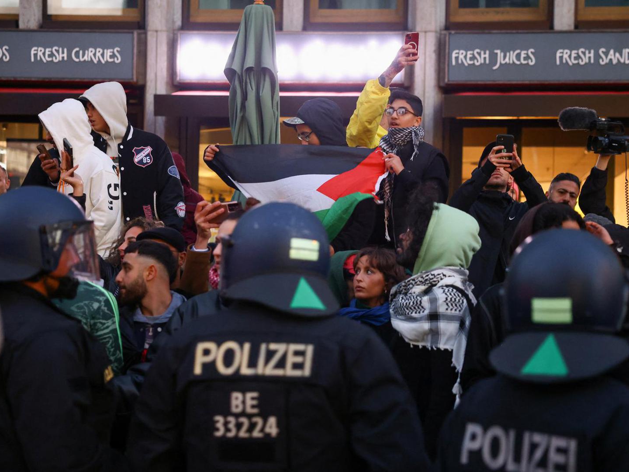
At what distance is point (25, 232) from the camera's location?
2.92 meters

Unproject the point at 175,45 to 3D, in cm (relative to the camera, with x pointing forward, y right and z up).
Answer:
(1138, -180, 247)

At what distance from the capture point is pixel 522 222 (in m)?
4.06

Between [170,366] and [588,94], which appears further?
[588,94]

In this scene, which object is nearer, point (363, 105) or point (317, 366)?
point (317, 366)

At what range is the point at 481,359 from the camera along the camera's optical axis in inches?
145

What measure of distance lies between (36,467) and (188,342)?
61 centimetres

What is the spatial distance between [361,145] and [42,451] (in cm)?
412

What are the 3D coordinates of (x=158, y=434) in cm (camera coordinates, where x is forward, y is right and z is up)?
(272, -48, -62)

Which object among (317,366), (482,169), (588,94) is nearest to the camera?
(317,366)

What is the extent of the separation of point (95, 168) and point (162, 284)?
69.2 inches

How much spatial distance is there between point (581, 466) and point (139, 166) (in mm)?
5016

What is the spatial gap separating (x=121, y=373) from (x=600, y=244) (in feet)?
7.74

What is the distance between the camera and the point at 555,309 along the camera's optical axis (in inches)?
85.4

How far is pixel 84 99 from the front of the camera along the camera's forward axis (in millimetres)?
6512

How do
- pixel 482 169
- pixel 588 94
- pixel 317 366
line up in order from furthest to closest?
pixel 588 94 > pixel 482 169 > pixel 317 366

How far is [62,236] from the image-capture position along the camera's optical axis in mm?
2987

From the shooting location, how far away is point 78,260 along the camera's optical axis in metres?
3.11

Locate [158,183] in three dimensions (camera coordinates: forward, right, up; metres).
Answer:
(6.66, -1.18, 0.40)

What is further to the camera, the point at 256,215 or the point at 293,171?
the point at 293,171

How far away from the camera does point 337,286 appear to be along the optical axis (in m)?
5.43

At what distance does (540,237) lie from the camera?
230 cm

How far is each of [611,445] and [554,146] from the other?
9.49 m
